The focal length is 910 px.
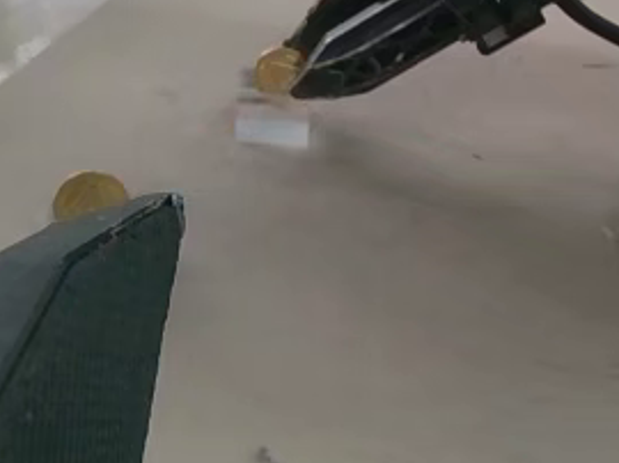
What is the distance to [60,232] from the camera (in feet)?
0.288

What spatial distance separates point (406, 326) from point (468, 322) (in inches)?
0.77

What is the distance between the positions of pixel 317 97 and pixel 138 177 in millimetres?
71

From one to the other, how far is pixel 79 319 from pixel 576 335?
22.2 cm

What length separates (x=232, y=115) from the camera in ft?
1.194

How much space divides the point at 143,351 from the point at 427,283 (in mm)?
204

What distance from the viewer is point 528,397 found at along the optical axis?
0.836ft

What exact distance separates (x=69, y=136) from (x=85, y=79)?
0.044 metres

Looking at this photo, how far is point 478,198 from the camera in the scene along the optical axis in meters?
0.326

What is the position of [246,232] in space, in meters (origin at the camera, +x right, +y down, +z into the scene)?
(-0.020, 0.000, 0.309)

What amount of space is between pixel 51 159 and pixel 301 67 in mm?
97

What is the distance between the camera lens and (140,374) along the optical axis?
9.4 centimetres

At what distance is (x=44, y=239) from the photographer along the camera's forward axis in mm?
86

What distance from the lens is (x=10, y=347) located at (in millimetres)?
69

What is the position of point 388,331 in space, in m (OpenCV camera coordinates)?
(0.024, 0.029, 0.273)

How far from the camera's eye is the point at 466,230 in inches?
12.29

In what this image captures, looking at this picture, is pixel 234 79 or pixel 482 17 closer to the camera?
pixel 482 17

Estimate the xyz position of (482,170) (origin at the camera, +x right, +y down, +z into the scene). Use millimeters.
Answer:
(66, -24, 340)

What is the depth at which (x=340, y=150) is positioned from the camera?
34.7 centimetres
